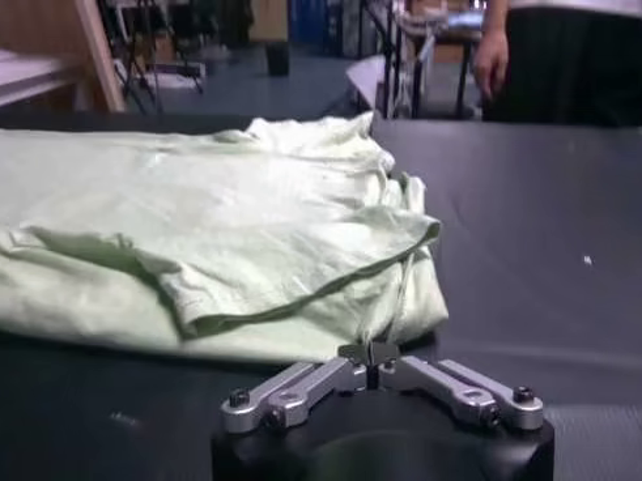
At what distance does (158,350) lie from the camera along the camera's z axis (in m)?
0.237

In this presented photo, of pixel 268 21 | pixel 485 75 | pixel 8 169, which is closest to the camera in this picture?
pixel 8 169

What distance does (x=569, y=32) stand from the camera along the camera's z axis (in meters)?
0.856

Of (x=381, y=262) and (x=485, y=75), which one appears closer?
(x=381, y=262)

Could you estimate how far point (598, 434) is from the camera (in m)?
0.187

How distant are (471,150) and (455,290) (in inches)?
11.04

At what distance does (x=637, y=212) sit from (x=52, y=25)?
5.475 ft

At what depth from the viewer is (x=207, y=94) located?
4244mm

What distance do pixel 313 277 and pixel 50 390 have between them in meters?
0.148

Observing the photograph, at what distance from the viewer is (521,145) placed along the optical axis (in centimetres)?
51.7

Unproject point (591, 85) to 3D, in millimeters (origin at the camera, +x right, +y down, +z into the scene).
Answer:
(591, -338, 905)

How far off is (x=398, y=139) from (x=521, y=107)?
21.82 inches

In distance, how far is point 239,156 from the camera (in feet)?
1.583

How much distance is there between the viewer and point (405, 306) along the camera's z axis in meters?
0.251

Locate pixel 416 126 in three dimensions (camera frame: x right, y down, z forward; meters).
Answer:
(0.132, -0.157, 0.588)

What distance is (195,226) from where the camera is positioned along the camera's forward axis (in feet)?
1.103

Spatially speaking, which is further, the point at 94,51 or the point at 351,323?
the point at 94,51

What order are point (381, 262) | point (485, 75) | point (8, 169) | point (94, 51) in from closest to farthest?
point (381, 262) → point (8, 169) → point (485, 75) → point (94, 51)

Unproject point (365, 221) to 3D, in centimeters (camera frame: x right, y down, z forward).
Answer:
(3.3, -1.4, 31.6)

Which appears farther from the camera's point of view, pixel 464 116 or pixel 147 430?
pixel 464 116

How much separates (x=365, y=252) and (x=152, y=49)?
16.239ft

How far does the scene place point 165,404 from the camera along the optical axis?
21.4 cm

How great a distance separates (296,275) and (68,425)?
0.447ft
